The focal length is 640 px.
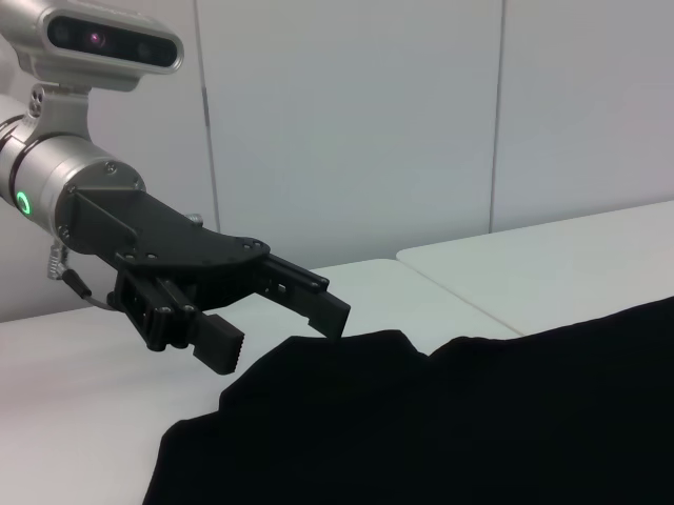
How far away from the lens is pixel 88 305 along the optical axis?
0.804 metres

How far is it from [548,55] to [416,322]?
468 millimetres

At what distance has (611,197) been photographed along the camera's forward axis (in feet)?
3.316

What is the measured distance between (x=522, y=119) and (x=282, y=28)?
366mm

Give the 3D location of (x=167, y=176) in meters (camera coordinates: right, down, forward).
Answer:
(-0.216, -0.096, 0.788)

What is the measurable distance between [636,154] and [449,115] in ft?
1.096

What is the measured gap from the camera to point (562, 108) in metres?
0.927

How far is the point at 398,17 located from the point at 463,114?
160 mm

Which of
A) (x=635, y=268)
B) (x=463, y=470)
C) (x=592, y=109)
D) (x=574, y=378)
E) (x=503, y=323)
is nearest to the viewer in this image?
(x=463, y=470)

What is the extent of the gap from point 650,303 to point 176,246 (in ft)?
1.714

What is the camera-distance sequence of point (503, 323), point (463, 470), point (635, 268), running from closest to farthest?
point (463, 470) < point (503, 323) < point (635, 268)

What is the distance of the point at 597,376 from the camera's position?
0.534m

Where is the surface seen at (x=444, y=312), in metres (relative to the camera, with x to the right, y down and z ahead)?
(0.107, 0.062, 0.671)

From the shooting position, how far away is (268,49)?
773mm

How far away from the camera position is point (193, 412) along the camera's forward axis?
0.507m

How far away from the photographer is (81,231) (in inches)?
15.26

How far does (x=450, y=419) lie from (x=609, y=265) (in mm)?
408

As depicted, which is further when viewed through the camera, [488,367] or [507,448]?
[488,367]

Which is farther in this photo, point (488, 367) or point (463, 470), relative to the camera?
point (488, 367)

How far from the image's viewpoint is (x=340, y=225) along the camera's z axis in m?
0.879

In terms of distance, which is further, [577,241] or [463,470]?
[577,241]

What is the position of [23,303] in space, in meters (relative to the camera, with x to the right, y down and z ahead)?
(-0.389, 0.060, 0.784)

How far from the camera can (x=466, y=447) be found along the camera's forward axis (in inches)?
17.62
